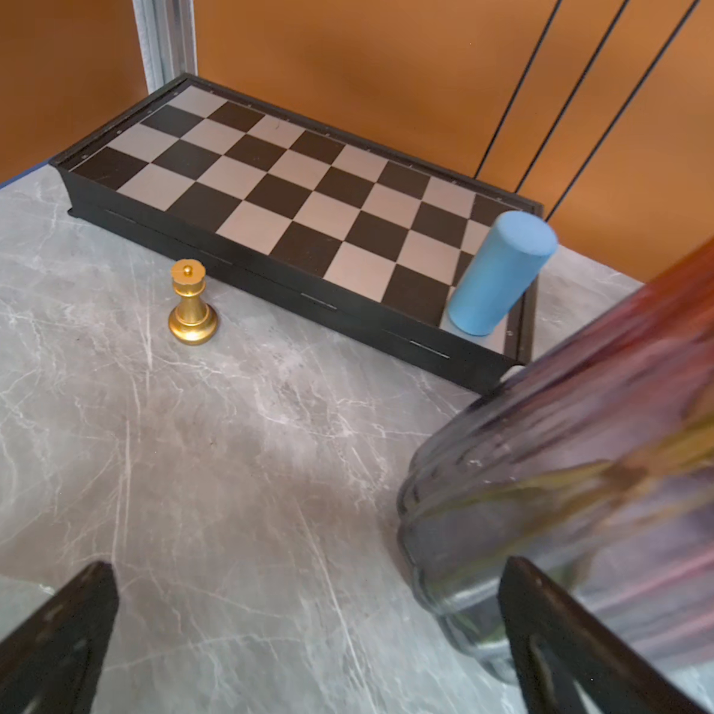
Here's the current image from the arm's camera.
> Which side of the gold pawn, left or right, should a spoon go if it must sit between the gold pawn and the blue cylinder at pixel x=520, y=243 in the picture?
Right
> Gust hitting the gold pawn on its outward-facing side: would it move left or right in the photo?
Right
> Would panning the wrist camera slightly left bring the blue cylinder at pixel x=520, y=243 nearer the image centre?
No
